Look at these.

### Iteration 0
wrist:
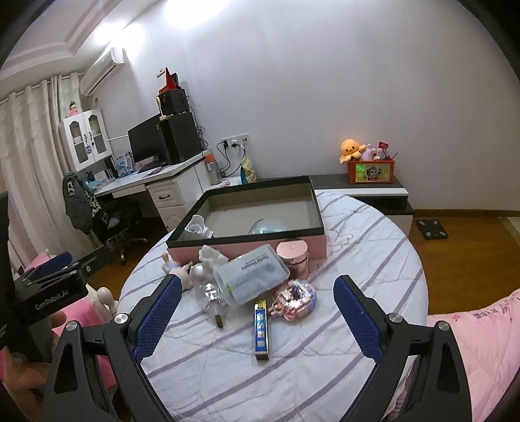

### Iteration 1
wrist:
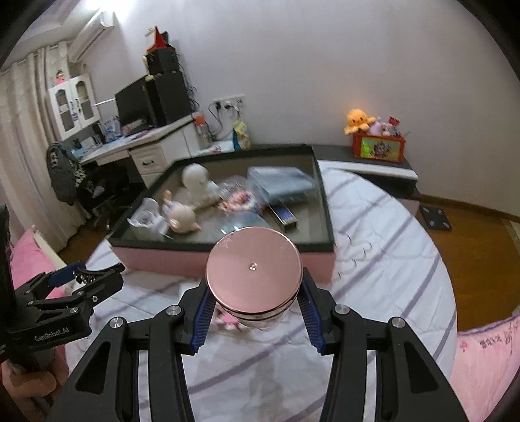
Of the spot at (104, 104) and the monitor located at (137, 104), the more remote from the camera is the spot at (104, 104).
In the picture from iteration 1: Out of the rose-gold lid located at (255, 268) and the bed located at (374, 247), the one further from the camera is the bed.
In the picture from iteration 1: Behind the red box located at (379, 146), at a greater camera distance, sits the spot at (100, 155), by 26.0 centimetres.
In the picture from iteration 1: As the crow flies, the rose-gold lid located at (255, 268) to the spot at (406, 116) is 149.3 centimetres.
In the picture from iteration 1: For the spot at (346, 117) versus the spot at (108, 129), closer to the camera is the spot at (346, 117).
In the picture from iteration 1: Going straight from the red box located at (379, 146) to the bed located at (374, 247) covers 106.0 centimetres.
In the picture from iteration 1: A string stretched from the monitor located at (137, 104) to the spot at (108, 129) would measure 80.6 centimetres.
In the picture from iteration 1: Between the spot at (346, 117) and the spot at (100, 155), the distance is 187.9 centimetres.
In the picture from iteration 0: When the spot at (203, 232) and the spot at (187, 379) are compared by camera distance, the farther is the spot at (203, 232).
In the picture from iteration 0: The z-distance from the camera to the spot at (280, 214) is 45.2 centimetres.
